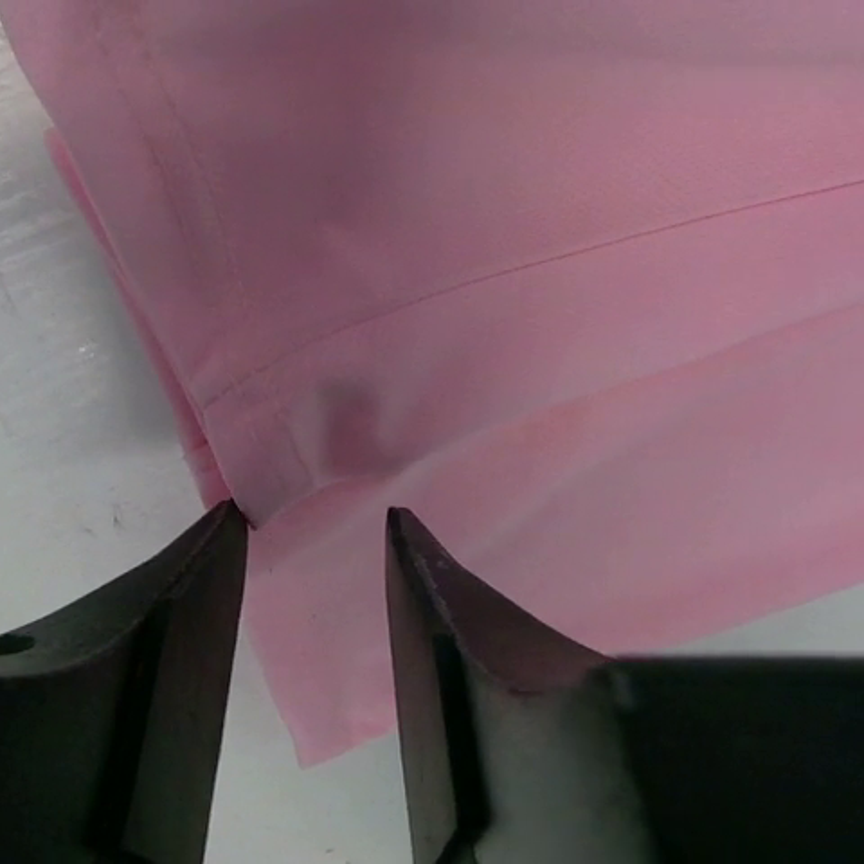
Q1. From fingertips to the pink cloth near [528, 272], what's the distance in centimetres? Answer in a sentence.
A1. The fingertips are 7.1cm from the pink cloth near [528, 272].

